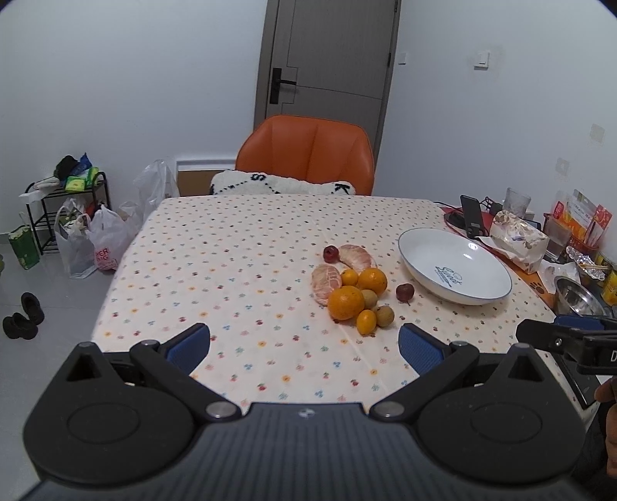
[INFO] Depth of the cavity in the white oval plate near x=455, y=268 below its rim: 1.3 inches
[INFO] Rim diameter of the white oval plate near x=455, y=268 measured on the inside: 7.6 inches
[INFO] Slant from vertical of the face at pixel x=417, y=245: 50°
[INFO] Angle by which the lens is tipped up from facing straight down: 59°
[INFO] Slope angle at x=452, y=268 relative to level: 4°
